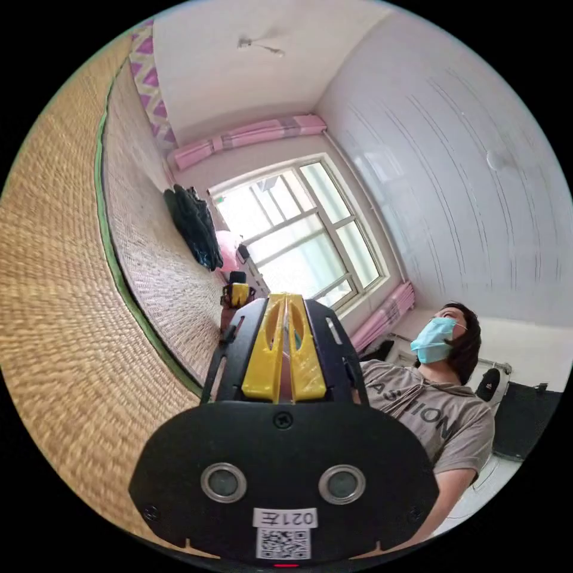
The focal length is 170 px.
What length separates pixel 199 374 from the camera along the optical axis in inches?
15.76

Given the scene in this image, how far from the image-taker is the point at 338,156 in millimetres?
2825

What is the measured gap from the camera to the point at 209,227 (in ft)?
4.06

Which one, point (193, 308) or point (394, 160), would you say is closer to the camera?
point (193, 308)

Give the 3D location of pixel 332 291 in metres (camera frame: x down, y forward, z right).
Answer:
(0.010, 3.260, 0.893)

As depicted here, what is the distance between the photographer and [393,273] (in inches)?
130.85

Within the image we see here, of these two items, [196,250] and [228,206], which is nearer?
[196,250]

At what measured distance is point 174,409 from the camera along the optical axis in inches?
9.01

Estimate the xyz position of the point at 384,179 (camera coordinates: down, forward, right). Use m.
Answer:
(-2.092, 2.443, 1.829)

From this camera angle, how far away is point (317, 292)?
3171mm

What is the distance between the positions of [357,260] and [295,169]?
224.5cm

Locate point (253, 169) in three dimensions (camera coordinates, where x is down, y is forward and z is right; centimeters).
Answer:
(-210.6, 244.6, -58.8)

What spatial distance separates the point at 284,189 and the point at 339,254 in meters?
1.67

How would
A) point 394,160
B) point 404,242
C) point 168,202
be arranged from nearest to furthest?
point 168,202 < point 394,160 < point 404,242

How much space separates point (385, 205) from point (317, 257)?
1.81 m

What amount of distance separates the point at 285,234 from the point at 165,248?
2481mm

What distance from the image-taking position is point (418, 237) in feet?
8.38

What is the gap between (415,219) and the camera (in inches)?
94.95

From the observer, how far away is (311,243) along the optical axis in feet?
10.14

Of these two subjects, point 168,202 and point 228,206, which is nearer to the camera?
point 168,202

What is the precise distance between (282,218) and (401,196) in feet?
7.57

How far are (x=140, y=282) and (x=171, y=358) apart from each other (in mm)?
225

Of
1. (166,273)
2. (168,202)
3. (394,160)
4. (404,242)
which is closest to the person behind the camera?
(166,273)
